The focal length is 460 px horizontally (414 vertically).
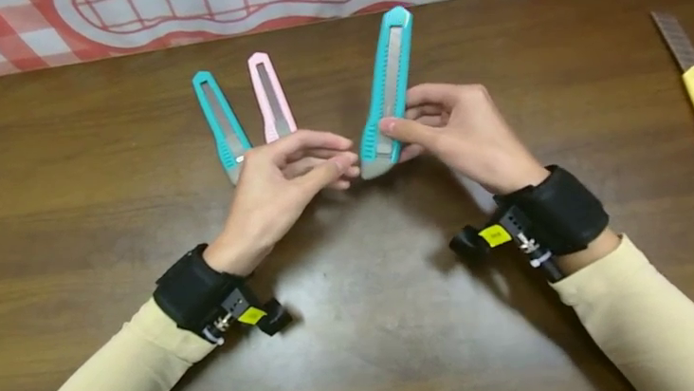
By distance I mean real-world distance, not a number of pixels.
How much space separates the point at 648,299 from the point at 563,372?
0.372 feet

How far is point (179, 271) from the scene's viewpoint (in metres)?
0.341

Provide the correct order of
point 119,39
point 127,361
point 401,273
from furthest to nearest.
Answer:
1. point 119,39
2. point 401,273
3. point 127,361

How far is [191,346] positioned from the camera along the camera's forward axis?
343 mm

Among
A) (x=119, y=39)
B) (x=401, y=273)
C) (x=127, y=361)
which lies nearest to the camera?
(x=127, y=361)

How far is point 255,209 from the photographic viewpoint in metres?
0.342

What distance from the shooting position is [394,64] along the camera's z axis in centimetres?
39.7

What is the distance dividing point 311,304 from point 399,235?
0.361ft

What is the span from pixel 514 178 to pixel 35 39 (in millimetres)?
517

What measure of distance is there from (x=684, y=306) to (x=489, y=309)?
0.445ft

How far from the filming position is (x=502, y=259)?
1.428 feet

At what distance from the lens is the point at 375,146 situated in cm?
41.0

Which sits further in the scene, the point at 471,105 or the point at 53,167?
the point at 53,167

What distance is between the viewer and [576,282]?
0.349 meters

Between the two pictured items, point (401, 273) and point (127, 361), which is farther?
point (401, 273)

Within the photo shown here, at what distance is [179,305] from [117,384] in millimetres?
81

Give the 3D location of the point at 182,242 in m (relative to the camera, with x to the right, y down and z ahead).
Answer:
(-0.165, 0.052, 0.446)

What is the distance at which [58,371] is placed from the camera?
396 millimetres

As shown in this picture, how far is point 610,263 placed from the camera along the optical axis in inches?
13.44

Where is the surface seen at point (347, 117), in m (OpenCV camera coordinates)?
(-0.001, -0.092, 0.491)

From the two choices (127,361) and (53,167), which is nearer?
(127,361)

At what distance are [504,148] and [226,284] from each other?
233 mm

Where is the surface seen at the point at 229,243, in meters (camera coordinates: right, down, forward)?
(-0.088, 0.040, 0.336)
